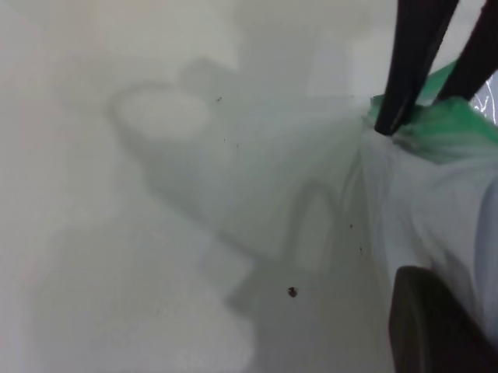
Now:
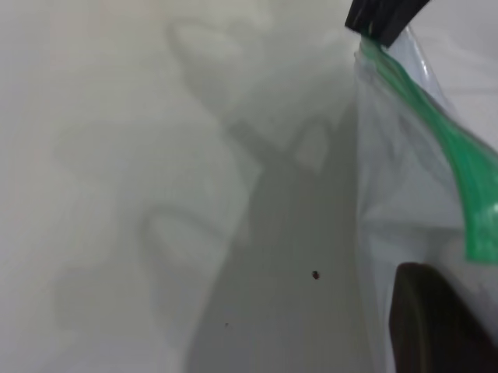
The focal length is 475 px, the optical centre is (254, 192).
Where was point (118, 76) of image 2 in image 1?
[22, 95]
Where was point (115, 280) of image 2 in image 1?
[51, 362]
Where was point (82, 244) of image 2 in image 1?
[4, 325]
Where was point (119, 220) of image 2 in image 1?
[46, 284]
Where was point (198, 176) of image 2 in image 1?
[137, 206]
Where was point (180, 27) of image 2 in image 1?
[92, 13]
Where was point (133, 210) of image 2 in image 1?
[61, 267]
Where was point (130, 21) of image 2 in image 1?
[28, 18]
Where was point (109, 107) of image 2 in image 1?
[15, 139]
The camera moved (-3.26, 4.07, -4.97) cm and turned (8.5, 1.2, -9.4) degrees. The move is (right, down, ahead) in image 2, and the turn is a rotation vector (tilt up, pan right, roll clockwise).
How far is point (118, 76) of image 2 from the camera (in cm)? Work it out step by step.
Match in image 1: (22, 95)
Lens distortion: small
Without the rotation = (22, 95) rotated by (-8.5, -1.2, 9.4) degrees = (29, 129)
Disparity in x = 29 - 118 = -89 px
Pixels from centre = 29 - 254 = -225 px
Depth = (focal length * move right - pixels from centre * move ahead) / disparity = (475 * (-3.26) - (-225) * (-4.97)) / (-89) = (-1548.5 - 1118.25) / (-89) = -2666.75 / (-89) = 30.0 cm
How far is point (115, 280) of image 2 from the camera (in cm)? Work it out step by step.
Match in image 1: (51, 362)
Lens distortion: small
Without the rotation = (51, 362) rotated by (-8.5, -1.2, 9.4) degrees = (-7, 408)
Disparity in y = 408 - 280 = 128 px
Pixels from centre = 408 - 192 = 216 px
Depth = (focal length * move down - pixels from centre * move ahead) / disparity = (475 * 4.07 - 216 * (-4.97)) / 128 = (1933.25 - (-1073.52)) / 128 = 3006.77 / 128 = 23.5 cm
